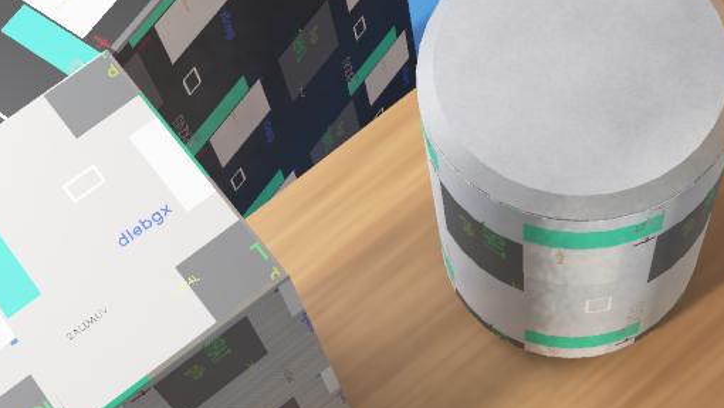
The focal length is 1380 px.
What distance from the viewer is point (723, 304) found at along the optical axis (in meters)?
0.40

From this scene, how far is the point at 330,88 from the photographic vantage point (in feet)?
1.84

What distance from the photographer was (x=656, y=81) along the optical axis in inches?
11.99

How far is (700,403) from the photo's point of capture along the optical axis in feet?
1.27

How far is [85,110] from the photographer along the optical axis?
0.840 ft

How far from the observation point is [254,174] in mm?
545

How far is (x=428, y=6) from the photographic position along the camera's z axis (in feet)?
2.39

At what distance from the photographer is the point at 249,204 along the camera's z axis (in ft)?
1.82
